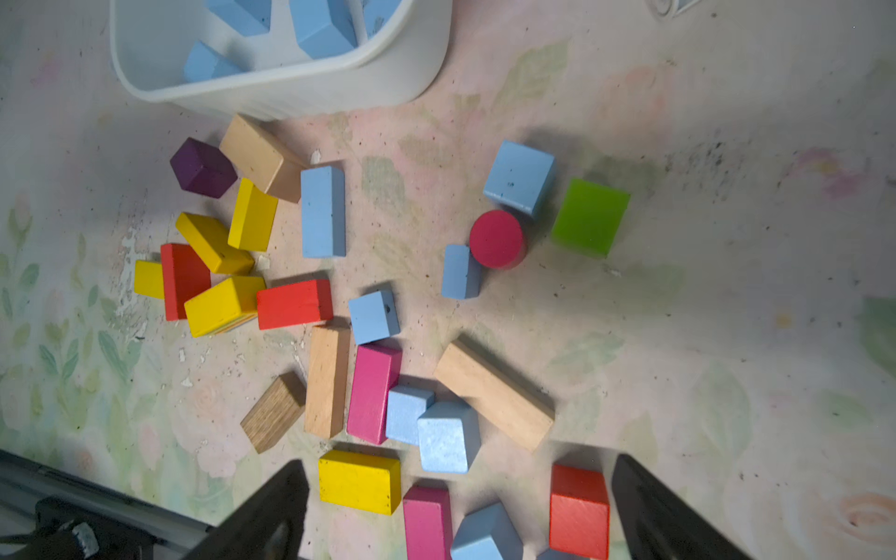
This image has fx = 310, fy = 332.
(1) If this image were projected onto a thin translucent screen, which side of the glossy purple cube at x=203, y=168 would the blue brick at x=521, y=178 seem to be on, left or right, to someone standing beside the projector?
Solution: Right.
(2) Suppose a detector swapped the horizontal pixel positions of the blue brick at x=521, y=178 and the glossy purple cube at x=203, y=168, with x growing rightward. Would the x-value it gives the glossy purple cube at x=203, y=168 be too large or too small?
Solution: Too large.
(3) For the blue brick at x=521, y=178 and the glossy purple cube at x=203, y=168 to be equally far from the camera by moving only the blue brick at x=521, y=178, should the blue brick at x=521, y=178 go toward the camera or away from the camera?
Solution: Away from the camera.
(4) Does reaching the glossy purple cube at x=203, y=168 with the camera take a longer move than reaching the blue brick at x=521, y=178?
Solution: Yes.
